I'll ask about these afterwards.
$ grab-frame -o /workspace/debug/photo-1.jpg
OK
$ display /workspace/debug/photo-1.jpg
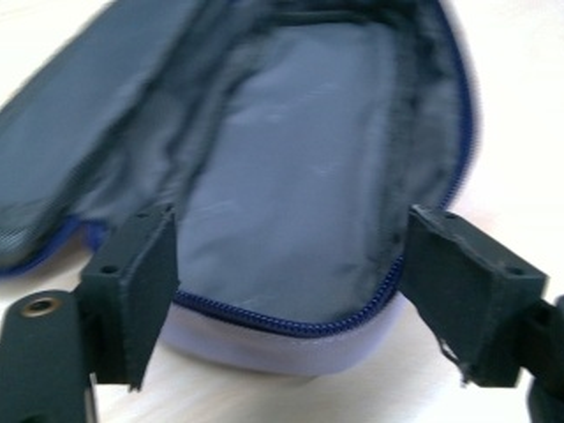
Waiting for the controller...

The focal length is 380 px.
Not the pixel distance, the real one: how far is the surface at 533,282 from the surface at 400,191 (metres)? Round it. 0.12 m
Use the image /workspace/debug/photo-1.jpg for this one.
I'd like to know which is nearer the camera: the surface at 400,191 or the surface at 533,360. The surface at 533,360
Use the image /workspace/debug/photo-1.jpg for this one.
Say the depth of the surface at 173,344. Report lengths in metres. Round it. 0.15 m
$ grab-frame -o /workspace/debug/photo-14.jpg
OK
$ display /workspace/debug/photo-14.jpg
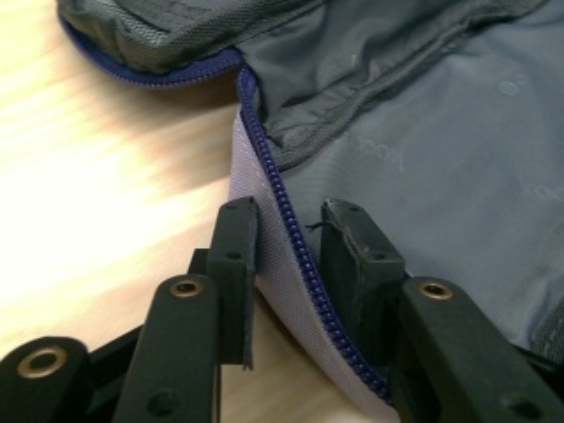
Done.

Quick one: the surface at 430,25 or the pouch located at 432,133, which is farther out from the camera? The surface at 430,25
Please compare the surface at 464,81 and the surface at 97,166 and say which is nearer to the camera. The surface at 97,166
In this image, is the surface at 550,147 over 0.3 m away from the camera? Nope
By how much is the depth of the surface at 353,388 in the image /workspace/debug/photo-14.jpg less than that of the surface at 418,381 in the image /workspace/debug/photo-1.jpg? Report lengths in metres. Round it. 0.06 m
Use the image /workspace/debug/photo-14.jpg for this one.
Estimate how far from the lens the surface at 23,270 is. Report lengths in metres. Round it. 0.11 m
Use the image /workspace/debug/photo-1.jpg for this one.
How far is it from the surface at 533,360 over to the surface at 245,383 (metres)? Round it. 0.10 m
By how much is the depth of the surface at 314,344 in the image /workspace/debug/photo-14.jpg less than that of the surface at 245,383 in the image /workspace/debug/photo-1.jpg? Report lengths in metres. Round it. 0.06 m
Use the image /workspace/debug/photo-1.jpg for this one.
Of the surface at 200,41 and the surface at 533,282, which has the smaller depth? The surface at 533,282
